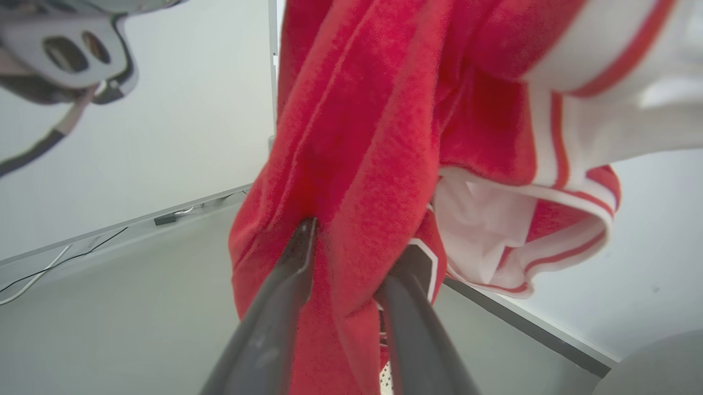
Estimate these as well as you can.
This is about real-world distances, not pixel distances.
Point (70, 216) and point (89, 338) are 26.3 cm apart.
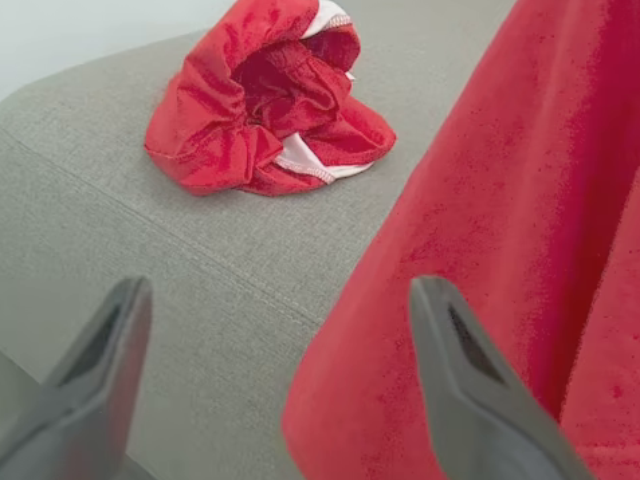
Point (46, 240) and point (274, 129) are 19.4 cm apart.
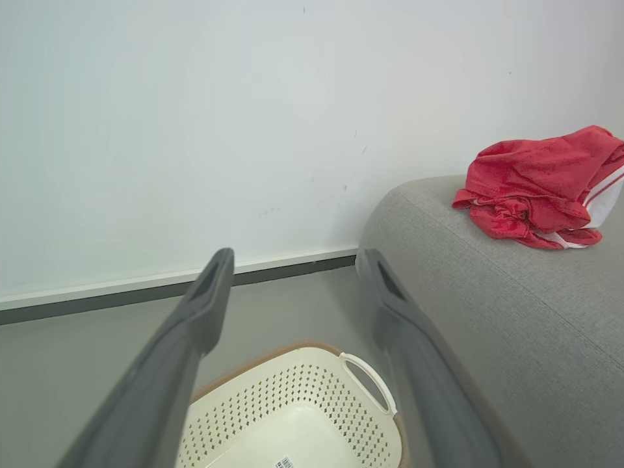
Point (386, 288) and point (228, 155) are 56.8 cm apart.
